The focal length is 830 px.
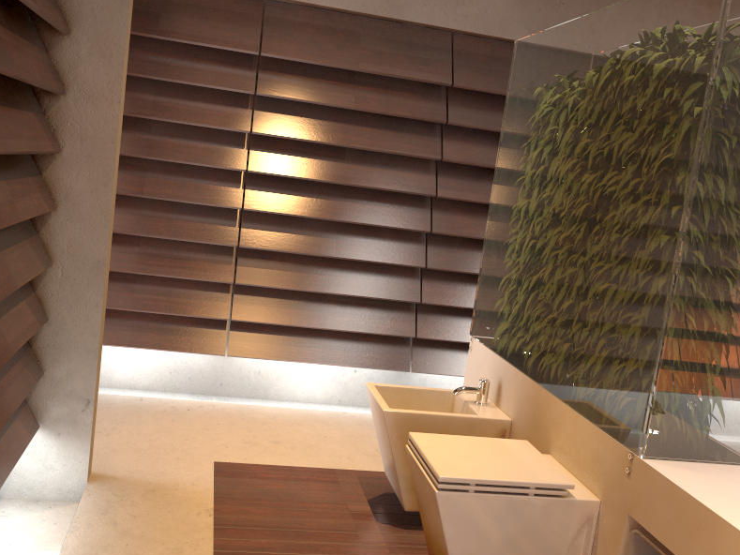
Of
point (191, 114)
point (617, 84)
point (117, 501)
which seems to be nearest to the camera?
point (617, 84)

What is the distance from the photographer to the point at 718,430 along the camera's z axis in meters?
2.08

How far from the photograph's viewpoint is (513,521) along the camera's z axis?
2.18 meters

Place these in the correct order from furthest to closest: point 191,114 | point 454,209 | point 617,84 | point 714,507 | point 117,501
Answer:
1. point 454,209
2. point 191,114
3. point 117,501
4. point 617,84
5. point 714,507

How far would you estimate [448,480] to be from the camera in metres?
2.13

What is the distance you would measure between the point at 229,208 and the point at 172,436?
4.12ft

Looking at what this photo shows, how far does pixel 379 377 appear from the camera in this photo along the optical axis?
182 inches

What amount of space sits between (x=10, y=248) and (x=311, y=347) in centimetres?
214

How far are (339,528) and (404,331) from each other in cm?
171

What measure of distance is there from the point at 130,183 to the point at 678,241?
2.85 metres

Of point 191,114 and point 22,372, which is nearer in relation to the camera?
point 22,372

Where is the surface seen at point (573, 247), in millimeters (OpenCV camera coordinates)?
(630, -91, 2568)

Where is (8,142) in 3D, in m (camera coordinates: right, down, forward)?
(-0.90, -0.34, 2.10)

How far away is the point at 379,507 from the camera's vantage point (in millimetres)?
3065

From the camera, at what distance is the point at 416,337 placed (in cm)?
443

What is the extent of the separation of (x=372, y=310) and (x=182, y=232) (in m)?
1.07

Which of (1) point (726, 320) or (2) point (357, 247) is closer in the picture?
(1) point (726, 320)

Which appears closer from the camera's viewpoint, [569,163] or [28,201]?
[28,201]

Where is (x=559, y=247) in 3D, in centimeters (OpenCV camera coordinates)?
(61, -10, 267)

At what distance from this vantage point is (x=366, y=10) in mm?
4214

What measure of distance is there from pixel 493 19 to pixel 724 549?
3252 millimetres

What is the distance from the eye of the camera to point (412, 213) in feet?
14.4

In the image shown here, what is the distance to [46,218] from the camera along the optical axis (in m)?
2.80
